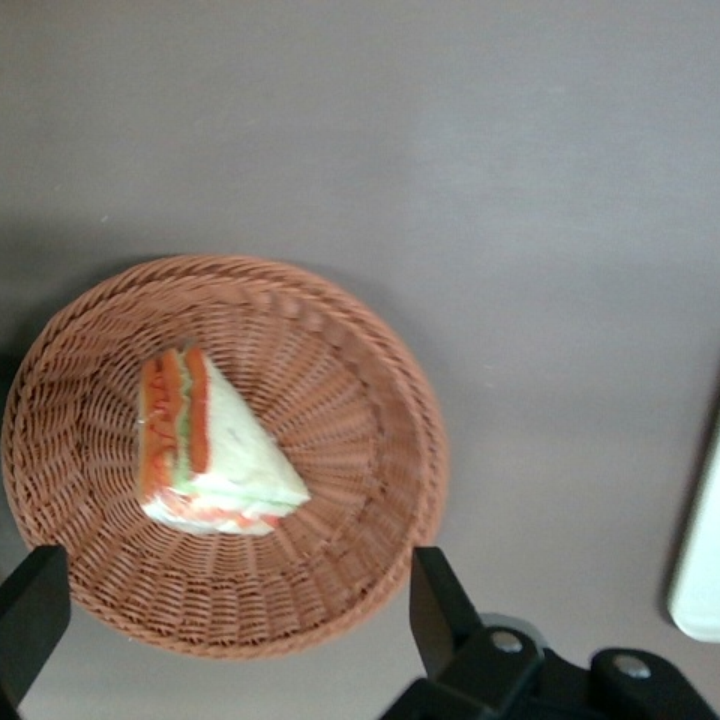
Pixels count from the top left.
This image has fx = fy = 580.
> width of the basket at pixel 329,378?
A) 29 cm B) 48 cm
A
